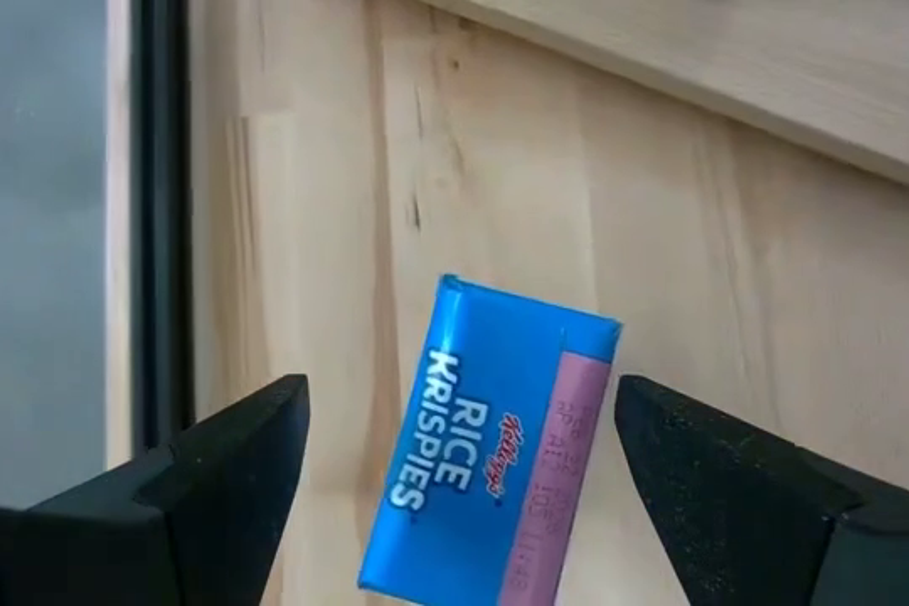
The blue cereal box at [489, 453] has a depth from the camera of four inches.
